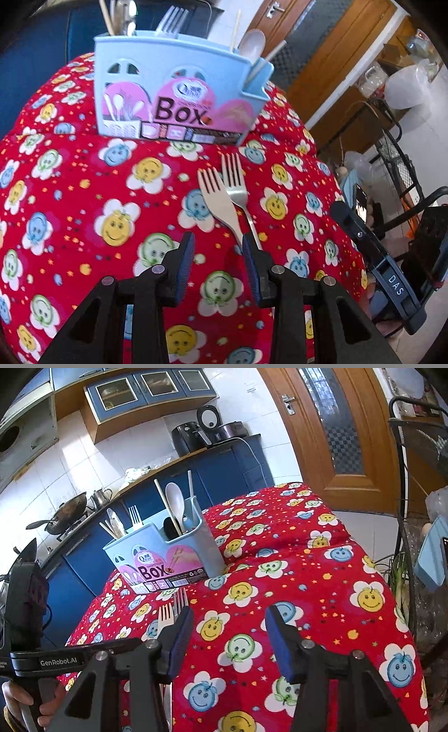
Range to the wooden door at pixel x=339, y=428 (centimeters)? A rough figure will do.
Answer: The wooden door at pixel x=339, y=428 lies at roughly 86 cm from the camera.
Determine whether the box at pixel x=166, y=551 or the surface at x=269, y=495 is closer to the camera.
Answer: Comparing the box at pixel x=166, y=551 with the surface at x=269, y=495, the nearer to the camera is the box at pixel x=166, y=551.
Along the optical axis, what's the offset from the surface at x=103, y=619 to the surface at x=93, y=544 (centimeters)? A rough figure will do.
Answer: The surface at x=93, y=544 is more remote from the camera than the surface at x=103, y=619 by 37 cm.
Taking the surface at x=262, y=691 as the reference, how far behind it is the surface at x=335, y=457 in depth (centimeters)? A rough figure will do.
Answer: The depth offset of the surface at x=335, y=457 relative to the surface at x=262, y=691 is 93 cm.
